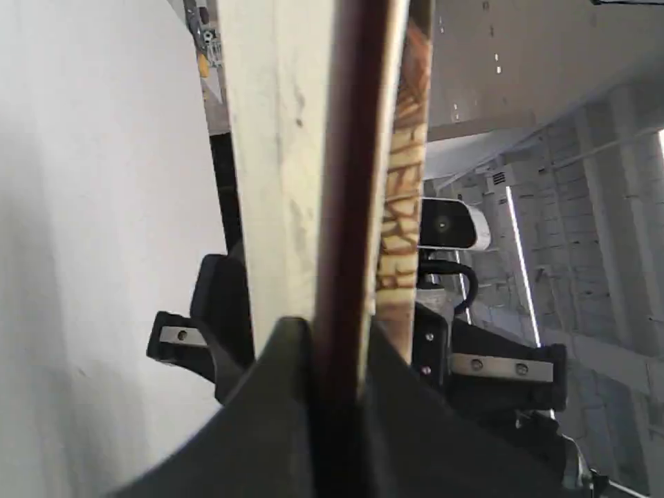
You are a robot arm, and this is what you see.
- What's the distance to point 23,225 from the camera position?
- Around 26.0 centimetres.
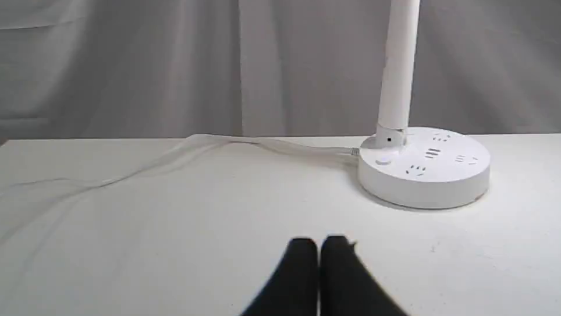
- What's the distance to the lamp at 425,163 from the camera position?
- Around 55.3 centimetres.
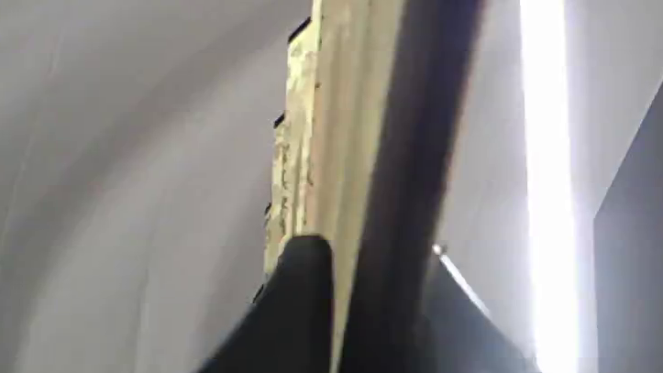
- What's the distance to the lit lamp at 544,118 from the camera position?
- Around 30.9 centimetres.
